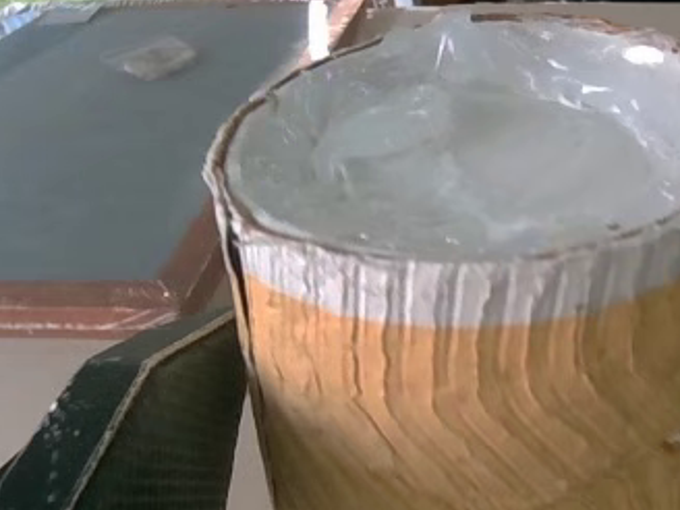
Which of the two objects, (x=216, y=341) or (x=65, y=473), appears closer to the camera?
(x=65, y=473)

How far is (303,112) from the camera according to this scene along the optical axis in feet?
0.33

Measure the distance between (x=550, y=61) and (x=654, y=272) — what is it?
0.04m

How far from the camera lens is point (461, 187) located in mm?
82

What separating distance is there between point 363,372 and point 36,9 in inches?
28.73

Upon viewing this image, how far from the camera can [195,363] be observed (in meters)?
0.09

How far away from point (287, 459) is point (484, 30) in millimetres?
61

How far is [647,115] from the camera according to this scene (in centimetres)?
9.0

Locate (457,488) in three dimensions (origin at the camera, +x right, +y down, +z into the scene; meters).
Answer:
(0.011, 0.022, 0.075)

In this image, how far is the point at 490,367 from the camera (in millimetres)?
70

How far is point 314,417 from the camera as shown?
0.262 ft

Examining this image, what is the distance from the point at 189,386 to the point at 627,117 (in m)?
0.06

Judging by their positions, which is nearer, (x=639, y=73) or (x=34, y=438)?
(x=34, y=438)

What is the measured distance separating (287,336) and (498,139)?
0.03 m

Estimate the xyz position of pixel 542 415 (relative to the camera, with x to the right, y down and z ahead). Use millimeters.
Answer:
(18, 14, 71)

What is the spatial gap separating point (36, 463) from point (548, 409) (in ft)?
0.14

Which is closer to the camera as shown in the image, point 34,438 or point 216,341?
point 34,438

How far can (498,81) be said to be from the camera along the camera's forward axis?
4.06 inches

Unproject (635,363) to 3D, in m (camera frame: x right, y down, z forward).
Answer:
(0.027, 0.010, 0.071)

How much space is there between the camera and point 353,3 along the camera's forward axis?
2.013ft

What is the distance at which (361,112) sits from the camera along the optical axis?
10.0 centimetres
